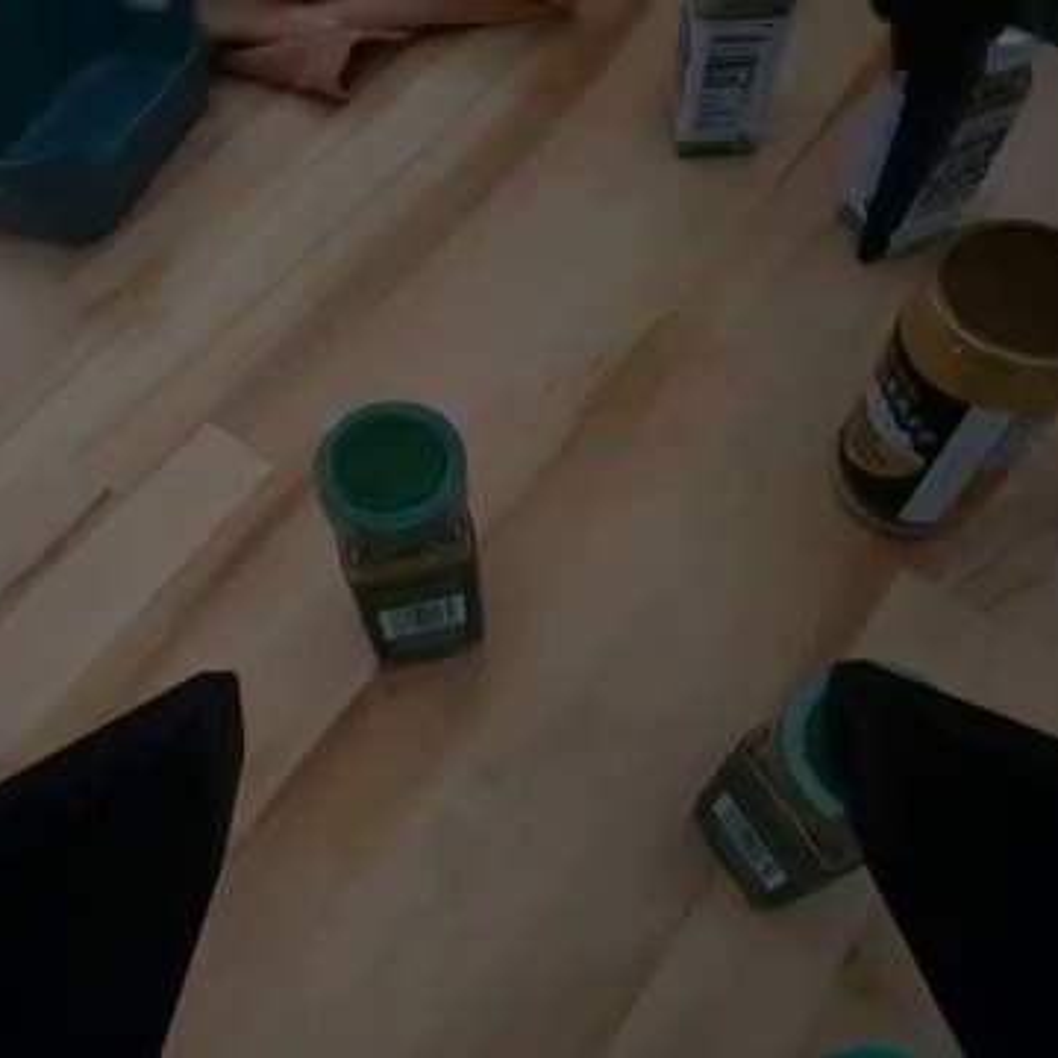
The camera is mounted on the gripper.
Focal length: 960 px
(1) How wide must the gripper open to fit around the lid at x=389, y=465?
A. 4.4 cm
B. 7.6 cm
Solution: A. 4.4 cm
